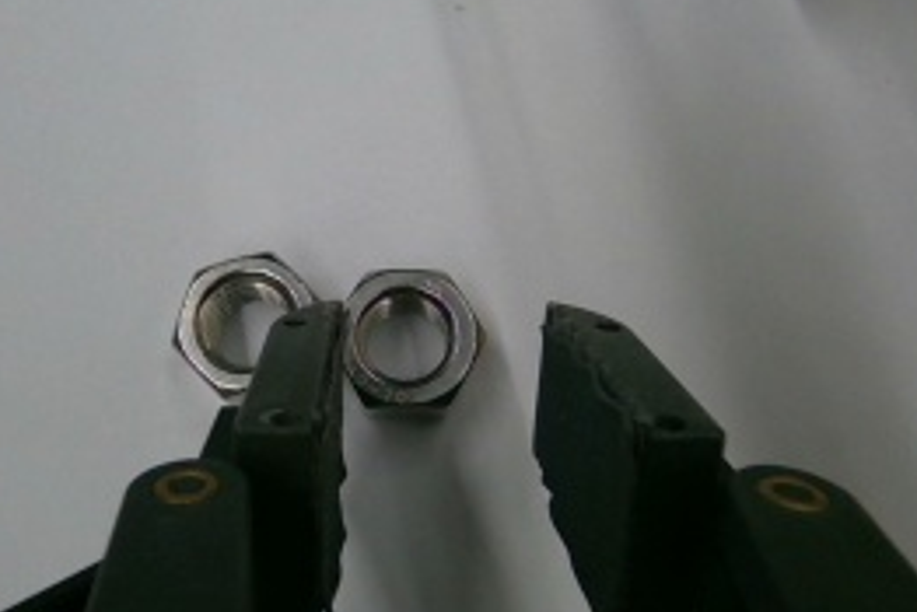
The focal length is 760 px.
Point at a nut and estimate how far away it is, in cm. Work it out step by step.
Pixel: (250, 281)
Opposite edges: (192, 367), (277, 260)
Span in the image = sqrt((277 - 192)^2 + (367 - 260)^2) = 137 px
Actual span: about 2.1 cm
Depth = focal length * actual span / span in the image = 760 * 2.1 / 137 = 11.6 cm
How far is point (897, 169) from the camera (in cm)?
13.1
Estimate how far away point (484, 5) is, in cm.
14.2
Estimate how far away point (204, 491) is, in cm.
6.6
